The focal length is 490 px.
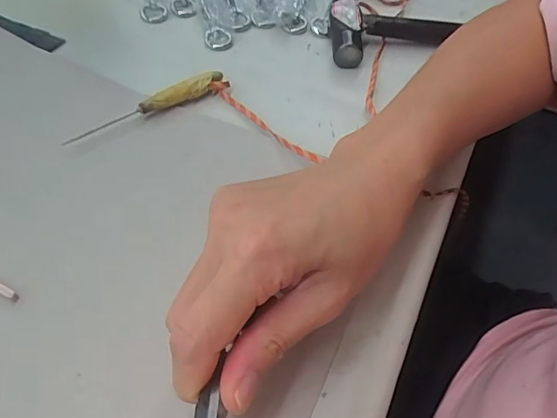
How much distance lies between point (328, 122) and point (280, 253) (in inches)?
7.30

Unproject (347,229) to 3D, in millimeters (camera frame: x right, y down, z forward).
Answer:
(29, 9, 208)

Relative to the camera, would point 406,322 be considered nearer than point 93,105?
Yes

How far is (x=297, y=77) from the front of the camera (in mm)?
386

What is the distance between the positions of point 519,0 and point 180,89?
0.242 m

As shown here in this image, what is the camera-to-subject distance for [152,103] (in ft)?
1.132

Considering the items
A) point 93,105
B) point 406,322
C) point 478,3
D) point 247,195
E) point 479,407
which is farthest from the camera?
point 478,3

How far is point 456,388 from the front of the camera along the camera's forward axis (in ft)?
1.184

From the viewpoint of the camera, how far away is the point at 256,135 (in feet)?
1.110

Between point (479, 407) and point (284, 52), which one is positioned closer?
point (479, 407)

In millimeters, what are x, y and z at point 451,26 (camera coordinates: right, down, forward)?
(150, -159, 421)

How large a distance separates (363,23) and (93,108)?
230 millimetres

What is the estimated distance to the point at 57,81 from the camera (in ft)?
1.294

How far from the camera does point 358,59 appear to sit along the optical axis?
1.277 ft

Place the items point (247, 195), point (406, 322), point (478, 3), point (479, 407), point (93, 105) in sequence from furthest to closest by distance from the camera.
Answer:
point (478, 3) > point (93, 105) > point (479, 407) > point (406, 322) > point (247, 195)

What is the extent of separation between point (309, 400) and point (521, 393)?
16.4cm

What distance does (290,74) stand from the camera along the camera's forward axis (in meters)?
0.386

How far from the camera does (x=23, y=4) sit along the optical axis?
1.437 ft

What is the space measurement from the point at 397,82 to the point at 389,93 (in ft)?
0.053

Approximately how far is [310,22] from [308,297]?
297 mm

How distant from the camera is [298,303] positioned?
0.208 metres

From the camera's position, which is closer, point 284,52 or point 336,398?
point 336,398

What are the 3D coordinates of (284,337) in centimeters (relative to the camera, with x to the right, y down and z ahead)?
(0.2, 5.3, 20.3)
